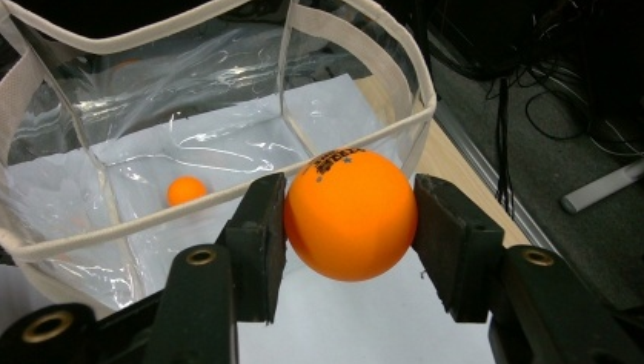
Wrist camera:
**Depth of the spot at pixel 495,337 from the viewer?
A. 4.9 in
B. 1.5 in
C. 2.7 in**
C

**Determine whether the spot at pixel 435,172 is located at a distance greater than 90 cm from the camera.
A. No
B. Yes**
A

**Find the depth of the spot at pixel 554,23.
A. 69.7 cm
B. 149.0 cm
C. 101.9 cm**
B

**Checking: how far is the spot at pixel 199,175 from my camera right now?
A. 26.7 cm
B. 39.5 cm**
B

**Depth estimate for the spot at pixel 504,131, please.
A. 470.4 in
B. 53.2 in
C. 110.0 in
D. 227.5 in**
B

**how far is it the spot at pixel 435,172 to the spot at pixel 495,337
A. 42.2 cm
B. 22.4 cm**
A

